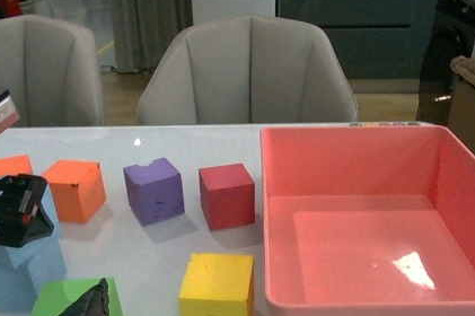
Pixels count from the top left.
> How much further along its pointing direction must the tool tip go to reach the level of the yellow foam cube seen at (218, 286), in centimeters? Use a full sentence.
The forward distance from the fingertips along the approach axis to the yellow foam cube seen at (218, 286) is 22.1 centimeters.
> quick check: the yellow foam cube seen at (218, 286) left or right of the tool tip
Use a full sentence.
To center on the yellow foam cube seen at (218, 286), the arm must translate left.
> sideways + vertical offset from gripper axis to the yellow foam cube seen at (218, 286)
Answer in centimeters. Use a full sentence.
Aligning the claw with the yellow foam cube seen at (218, 286) in gripper coordinates takes 2.7 centimeters left and 19.9 centimeters down.
